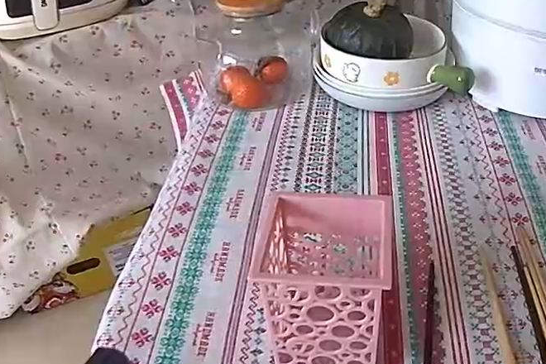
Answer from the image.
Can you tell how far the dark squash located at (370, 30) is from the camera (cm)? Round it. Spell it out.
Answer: fifty-three centimetres
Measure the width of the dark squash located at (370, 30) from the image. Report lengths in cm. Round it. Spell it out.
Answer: ten centimetres
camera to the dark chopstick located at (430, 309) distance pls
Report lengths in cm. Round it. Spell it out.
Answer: thirty-seven centimetres
